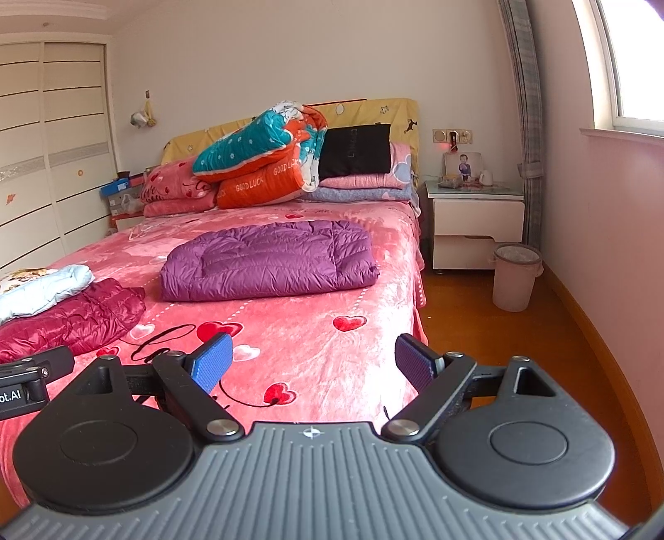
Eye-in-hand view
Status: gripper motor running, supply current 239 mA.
When you look at this photo, can you tell me which of the two, point (475,146) or point (260,401), is positioned farther away from the camera that took it?
Answer:
point (475,146)
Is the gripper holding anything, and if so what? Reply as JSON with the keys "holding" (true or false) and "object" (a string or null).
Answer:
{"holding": false, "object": null}
which is deeper the pink round waste bin @ (516,276) or the spot @ (477,224)
Answer:
the spot @ (477,224)
How long would a straight line from the spot @ (477,224) to the pink round waste bin @ (516,276) be? Answer in m. No need to be exact.
Answer:
0.4 m
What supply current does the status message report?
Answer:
The reported supply current is 239 mA.
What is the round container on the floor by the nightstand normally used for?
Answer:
Holding rubbish
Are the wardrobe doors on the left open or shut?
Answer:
Shut
